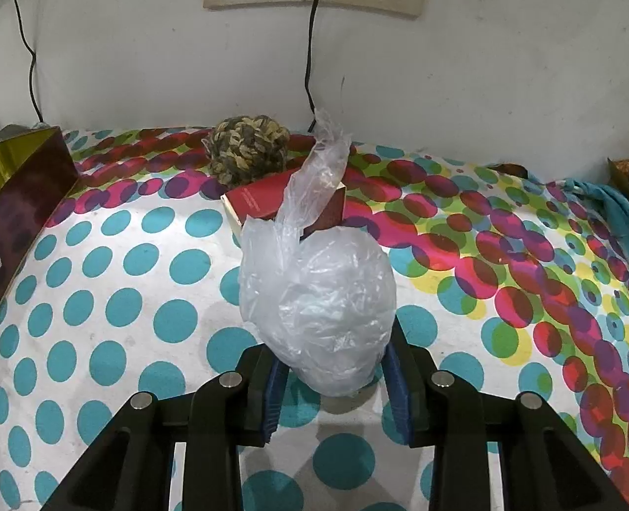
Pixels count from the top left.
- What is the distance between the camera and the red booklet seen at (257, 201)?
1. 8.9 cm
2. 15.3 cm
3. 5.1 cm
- 2.
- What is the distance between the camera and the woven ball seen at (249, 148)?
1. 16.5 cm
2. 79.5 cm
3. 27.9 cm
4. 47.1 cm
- 1.
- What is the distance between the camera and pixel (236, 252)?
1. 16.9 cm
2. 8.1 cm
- 1.
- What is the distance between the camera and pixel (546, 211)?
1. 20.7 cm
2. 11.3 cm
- 1.
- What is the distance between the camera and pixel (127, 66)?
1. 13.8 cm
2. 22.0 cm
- 2.
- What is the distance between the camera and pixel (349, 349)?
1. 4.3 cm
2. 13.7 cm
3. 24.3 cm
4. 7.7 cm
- 4.
